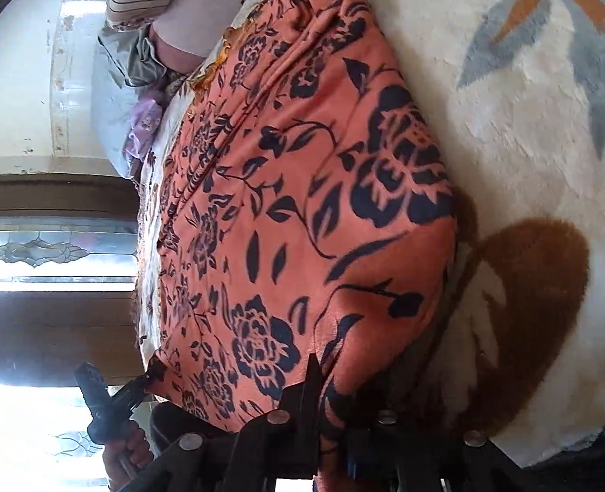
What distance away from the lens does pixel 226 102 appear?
0.28 m

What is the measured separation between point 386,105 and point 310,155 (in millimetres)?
54

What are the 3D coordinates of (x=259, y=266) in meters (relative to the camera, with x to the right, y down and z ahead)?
(-0.028, 0.013, 0.179)

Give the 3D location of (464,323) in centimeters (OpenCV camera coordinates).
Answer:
(5.5, 2.5, 8.3)

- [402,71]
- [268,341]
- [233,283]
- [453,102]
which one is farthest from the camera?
[233,283]

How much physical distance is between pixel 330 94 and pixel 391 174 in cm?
6.9

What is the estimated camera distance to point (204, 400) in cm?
24.9

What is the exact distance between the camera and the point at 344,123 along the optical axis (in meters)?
0.13

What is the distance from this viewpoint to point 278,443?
6.9cm

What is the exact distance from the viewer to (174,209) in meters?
0.38

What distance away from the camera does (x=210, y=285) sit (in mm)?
244

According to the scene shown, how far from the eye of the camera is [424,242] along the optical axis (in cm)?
8.7

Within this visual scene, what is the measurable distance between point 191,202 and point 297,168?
0.18 m

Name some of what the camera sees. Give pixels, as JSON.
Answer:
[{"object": "window", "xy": [46, 250]}]

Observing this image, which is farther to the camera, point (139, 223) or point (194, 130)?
point (139, 223)

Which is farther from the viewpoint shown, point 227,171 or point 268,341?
point 227,171

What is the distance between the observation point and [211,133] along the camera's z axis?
291mm

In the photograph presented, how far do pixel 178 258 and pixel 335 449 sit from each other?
34.0 cm
